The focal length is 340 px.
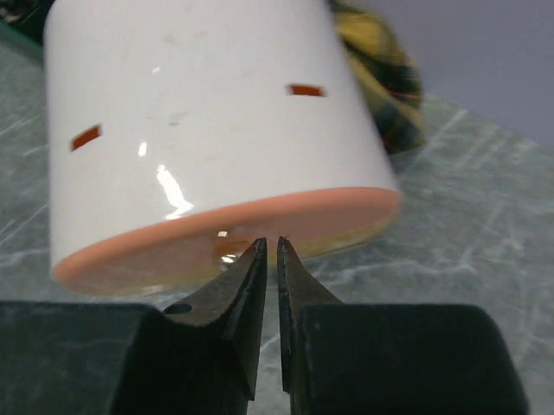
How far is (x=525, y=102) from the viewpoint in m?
0.399

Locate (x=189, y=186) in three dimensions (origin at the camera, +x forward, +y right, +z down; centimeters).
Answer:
(14.7, -4.1, -0.8)

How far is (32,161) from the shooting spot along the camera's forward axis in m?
0.421

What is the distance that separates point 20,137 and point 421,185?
0.510 metres

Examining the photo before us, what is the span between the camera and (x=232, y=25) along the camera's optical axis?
17.4 cm

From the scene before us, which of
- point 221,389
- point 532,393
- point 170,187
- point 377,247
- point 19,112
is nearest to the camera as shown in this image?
point 532,393

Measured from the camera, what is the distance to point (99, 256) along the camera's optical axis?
0.504ft

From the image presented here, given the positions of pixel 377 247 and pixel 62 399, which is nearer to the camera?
pixel 62 399

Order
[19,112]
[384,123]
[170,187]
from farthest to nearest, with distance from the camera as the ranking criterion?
[19,112] > [384,123] > [170,187]

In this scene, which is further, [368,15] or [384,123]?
[368,15]

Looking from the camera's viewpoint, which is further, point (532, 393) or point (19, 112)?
point (19, 112)

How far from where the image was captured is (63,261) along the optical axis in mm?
160

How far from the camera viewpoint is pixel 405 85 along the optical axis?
1.393 feet

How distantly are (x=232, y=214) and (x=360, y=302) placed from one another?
0.286 metres

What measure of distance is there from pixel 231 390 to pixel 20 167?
0.465 meters

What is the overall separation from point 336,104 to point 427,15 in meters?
0.290

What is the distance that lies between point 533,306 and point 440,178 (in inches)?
6.92

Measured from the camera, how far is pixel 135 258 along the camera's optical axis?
0.527 ft

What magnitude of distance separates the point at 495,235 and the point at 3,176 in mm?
602

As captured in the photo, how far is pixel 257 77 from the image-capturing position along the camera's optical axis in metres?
0.165

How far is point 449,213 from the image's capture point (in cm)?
40.6

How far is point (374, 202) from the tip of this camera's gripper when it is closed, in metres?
0.055

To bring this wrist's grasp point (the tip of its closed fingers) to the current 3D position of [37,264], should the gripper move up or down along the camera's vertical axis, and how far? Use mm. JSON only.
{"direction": "down", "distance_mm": 49}

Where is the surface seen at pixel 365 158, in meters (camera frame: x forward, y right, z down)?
(0.167, 0.040, -0.023)

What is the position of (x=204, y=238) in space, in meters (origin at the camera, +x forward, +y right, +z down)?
(0.157, -0.036, 0.015)

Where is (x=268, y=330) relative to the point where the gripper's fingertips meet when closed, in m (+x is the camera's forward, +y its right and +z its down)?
(0.219, -0.011, 0.117)

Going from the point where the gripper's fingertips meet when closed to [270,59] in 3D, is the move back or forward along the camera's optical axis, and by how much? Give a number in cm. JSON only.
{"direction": "forward", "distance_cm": 2.1}
